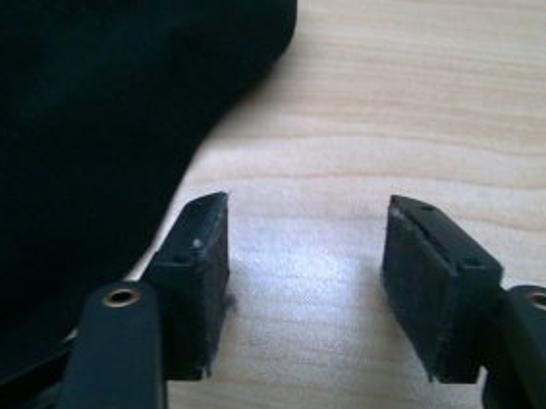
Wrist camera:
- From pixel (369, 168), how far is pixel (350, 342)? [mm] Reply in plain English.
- About 53 mm.
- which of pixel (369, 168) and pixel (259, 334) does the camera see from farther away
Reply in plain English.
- I think pixel (369, 168).
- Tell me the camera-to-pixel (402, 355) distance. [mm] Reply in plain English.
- Its depth is about 98 mm.
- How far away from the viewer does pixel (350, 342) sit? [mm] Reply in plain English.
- The depth is 100 mm.
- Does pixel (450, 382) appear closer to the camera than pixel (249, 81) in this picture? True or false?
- True.
